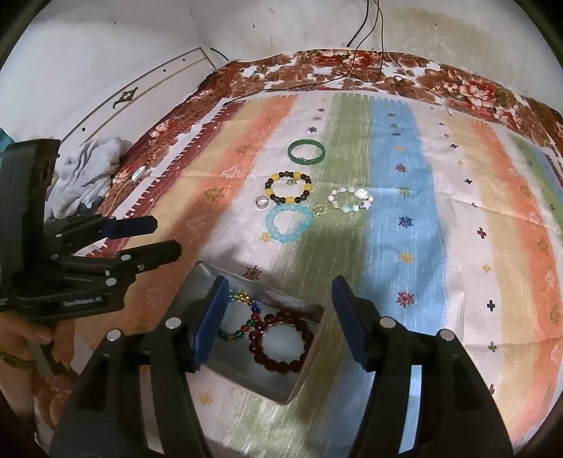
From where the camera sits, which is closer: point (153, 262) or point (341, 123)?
point (153, 262)

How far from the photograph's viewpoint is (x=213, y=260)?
29.2 centimetres

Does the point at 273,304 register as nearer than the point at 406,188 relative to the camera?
Yes

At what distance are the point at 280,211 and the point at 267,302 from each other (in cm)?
14.5

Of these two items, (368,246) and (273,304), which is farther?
(368,246)

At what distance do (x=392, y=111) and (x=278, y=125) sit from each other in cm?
31.0

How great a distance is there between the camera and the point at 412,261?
0.23 meters

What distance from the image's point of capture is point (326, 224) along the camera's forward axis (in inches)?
11.74

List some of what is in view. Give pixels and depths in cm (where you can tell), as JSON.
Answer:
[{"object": "striped cloth", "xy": [405, 176], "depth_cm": 31.9}, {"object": "tin", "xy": [310, 356]}, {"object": "red bracelet", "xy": [280, 342]}]

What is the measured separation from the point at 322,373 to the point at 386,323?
156 mm

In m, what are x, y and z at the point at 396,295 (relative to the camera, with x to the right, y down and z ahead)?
(0.130, 0.076, 0.212)

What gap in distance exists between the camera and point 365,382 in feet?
0.54

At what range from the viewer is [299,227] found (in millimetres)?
302

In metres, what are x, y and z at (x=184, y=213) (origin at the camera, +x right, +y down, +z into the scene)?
(-0.177, -0.027, 0.366)

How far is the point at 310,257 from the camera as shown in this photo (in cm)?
27.3

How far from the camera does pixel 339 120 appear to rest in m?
0.46

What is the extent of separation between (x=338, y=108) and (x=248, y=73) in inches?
22.33

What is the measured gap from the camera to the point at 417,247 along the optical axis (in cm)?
24.4
